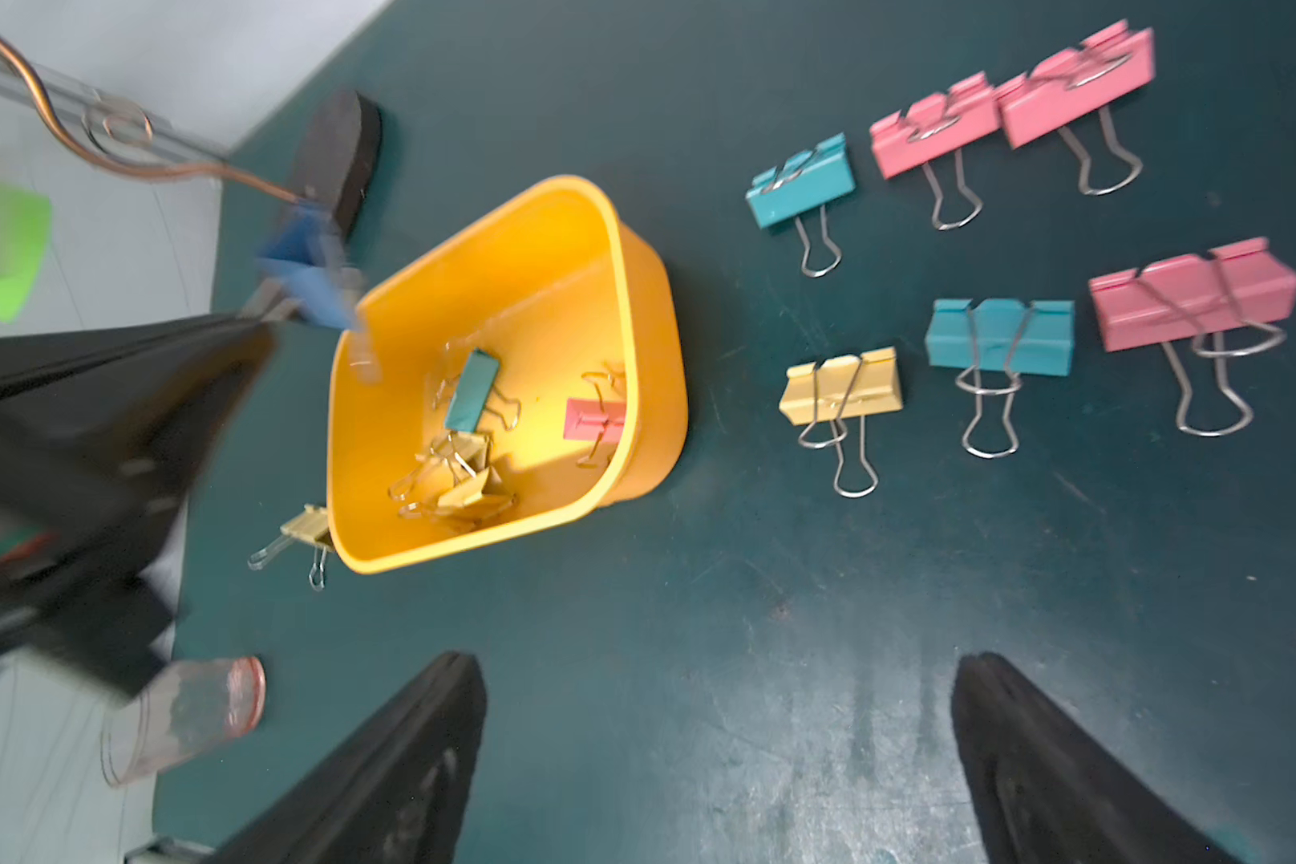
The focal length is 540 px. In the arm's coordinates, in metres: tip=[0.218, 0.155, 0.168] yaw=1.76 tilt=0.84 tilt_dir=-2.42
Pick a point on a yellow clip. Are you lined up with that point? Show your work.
Yellow clip: at (875, 392)
Where the gripper would land if lowered straight down: (892, 590)
Error right in the image ≈ 0.002 m
Error up in the image ≈ 0.076 m
Image right, in the arm's axes = (cos(yaw), sin(yaw)) = (cos(1.76), sin(1.76)) = (-0.188, 0.982)
Image up, in the arm's axes = (-sin(yaw), cos(yaw)) = (-0.982, -0.188)
Move = error right · image right + error up · image up = 0.002 · (-0.188, 0.982) + 0.076 · (-0.982, -0.188) = (-0.075, -0.012) m
Target = tip + move = (0.218, 0.155) + (-0.075, -0.012) = (0.143, 0.143) m
Distance to move = √((-0.075)² + (-0.012)²) = 0.076 m
Lined up (within 0.02 m)? 0.076 ≥ 0.02, so no
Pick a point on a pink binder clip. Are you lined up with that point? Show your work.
Pink binder clip: at (949, 121)
Where the gripper would land if lowered straight down: (892, 590)
Error right in the image ≈ 0.042 m
Error up in the image ≈ 0.185 m
Image right, in the arm's axes = (cos(yaw), sin(yaw)) = (cos(1.76), sin(1.76)) = (-0.188, 0.982)
Image up, in the arm's axes = (-sin(yaw), cos(yaw)) = (-0.982, -0.188)
Move = error right · image right + error up · image up = 0.042 · (-0.188, 0.982) + 0.185 · (-0.982, -0.188) = (-0.190, 0.006) m
Target = tip + move = (0.218, 0.155) + (-0.190, 0.006) = (0.028, 0.161) m
Distance to move = √((-0.190)² + 0.006²) = 0.190 m
Lined up (within 0.02 m)? 0.190 ≥ 0.02, so no
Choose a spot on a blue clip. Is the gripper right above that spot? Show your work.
Blue clip: at (1046, 345)
Where the gripper would land if lowered straight down: (892, 590)
Error right in the image ≈ 0.066 m
Error up in the image ≈ 0.087 m
Image right, in the arm's axes = (cos(yaw), sin(yaw)) = (cos(1.76), sin(1.76)) = (-0.188, 0.982)
Image up, in the arm's axes = (-sin(yaw), cos(yaw)) = (-0.982, -0.188)
Move = error right · image right + error up · image up = 0.066 · (-0.188, 0.982) + 0.087 · (-0.982, -0.188) = (-0.098, 0.048) m
Target = tip + move = (0.218, 0.155) + (-0.098, 0.048) = (0.120, 0.203) m
Distance to move = √((-0.098)² + 0.048²) = 0.109 m
Lined up (within 0.02 m)? 0.109 ≥ 0.02, so no
